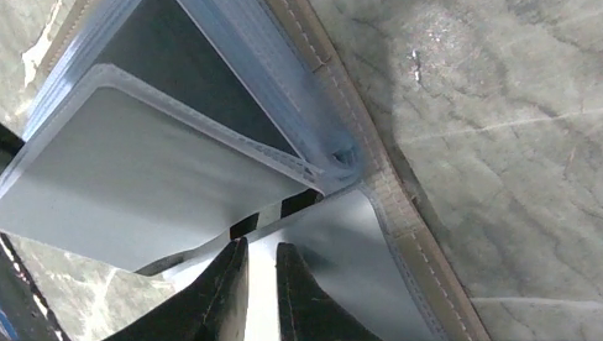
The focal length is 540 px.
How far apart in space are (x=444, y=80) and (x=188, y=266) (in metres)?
0.10

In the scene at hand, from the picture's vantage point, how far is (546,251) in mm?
110

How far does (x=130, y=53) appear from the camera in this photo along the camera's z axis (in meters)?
0.12

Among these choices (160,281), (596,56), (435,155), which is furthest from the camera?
(160,281)

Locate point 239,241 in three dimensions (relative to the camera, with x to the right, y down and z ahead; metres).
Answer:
(-0.017, 0.019, 0.142)

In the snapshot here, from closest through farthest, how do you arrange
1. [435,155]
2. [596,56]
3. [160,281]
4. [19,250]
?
1. [596,56]
2. [435,155]
3. [160,281]
4. [19,250]

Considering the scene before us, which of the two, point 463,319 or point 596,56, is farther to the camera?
point 463,319

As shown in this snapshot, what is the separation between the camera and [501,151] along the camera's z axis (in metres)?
0.11

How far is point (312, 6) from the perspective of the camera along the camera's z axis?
0.12 metres

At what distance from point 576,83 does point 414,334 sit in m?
0.07

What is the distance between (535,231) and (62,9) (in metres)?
0.16

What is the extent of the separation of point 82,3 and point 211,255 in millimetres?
89

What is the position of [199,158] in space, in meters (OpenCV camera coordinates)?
(-0.023, -0.003, 0.119)

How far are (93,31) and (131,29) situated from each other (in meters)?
0.02

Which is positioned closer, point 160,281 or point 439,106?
point 439,106

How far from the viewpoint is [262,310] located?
0.533ft

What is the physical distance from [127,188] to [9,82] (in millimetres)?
131

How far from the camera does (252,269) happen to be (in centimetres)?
15.7

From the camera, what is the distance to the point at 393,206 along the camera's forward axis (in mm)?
128

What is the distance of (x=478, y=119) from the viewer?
11.0cm

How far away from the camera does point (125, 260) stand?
0.539 feet

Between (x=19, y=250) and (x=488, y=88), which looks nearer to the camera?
(x=488, y=88)

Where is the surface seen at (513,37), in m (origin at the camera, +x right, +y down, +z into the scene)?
(0.039, -0.024, 0.101)
